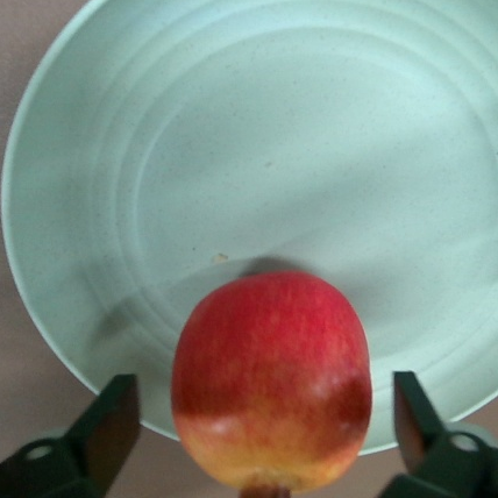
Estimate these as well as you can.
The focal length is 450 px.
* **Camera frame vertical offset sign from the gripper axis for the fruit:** up
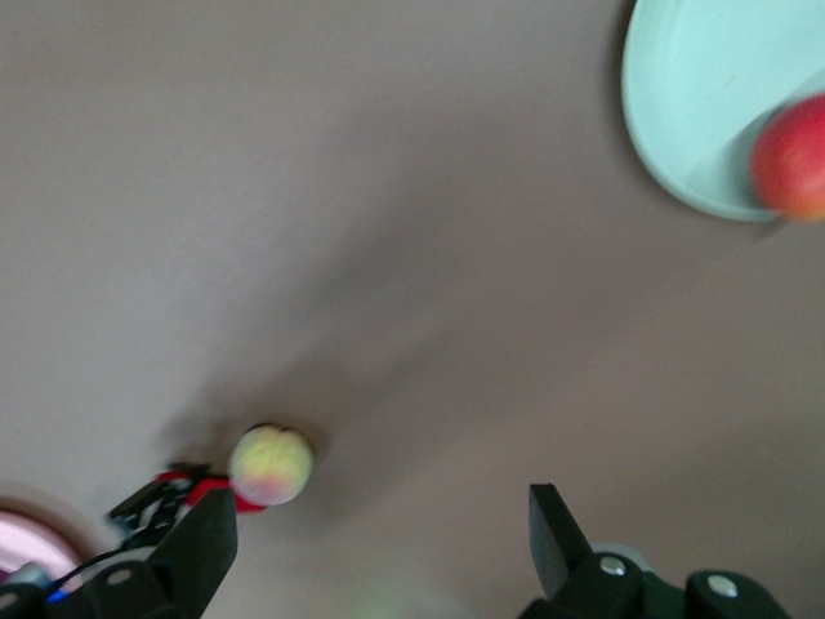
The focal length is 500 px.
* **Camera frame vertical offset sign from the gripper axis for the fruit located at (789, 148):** up
